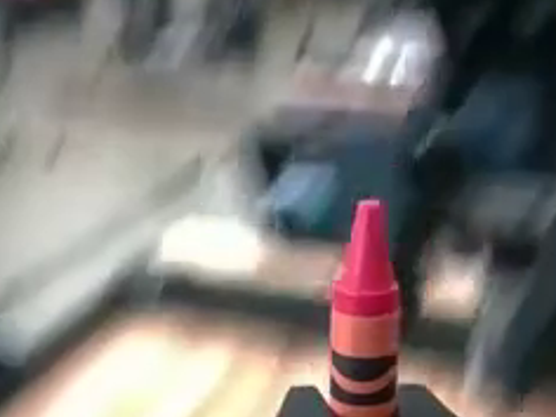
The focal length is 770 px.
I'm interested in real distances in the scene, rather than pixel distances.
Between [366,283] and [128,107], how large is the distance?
5347 millimetres

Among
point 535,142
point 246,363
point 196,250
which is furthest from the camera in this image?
point 196,250

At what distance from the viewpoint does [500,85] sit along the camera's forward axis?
0.228 metres

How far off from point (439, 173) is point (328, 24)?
223.97 inches

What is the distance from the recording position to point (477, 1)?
0.729 ft

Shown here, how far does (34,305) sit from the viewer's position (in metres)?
2.578

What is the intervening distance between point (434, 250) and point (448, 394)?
1.140 ft

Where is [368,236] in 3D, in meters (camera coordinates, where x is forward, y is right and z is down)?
(0.089, 0.010, 0.003)

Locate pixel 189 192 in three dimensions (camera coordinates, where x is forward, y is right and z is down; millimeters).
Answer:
(3664, -420, -70)

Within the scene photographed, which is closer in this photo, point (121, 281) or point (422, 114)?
point (422, 114)

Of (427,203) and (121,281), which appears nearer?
(427,203)

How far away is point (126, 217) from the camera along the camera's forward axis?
3361mm

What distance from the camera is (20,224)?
3.301 meters

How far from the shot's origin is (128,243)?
3.095 meters

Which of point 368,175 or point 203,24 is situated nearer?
point 368,175

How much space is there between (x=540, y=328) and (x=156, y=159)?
13.463ft

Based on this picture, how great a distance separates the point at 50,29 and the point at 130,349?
578.4 cm

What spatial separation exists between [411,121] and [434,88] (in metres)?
0.013

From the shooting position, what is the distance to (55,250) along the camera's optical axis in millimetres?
3022

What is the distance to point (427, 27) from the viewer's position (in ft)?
0.762

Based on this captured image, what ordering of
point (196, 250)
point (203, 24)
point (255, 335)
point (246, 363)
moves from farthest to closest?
point (203, 24)
point (196, 250)
point (255, 335)
point (246, 363)

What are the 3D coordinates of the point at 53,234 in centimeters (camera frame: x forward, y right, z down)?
(318.5, -93.6, 11.3)

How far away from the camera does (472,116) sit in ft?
0.758
